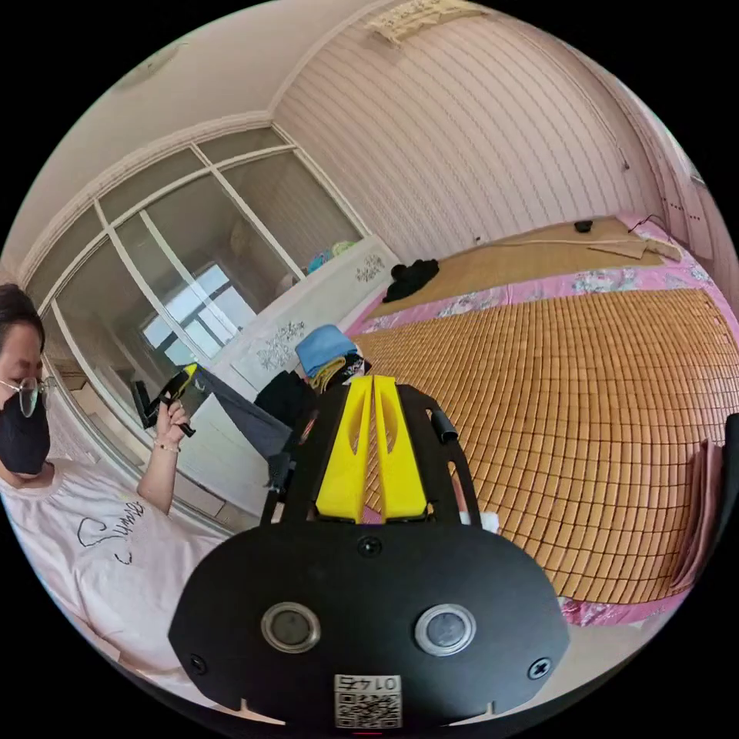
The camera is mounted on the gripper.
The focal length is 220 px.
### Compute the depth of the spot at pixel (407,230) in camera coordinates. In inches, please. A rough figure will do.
59 in

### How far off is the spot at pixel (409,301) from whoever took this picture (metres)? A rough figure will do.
1.21 m

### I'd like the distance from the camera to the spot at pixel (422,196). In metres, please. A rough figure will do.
1.25 m

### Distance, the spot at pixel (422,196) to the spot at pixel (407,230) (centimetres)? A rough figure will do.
31 cm

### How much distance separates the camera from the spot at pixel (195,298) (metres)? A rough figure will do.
1.01 m

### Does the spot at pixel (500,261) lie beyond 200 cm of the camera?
No

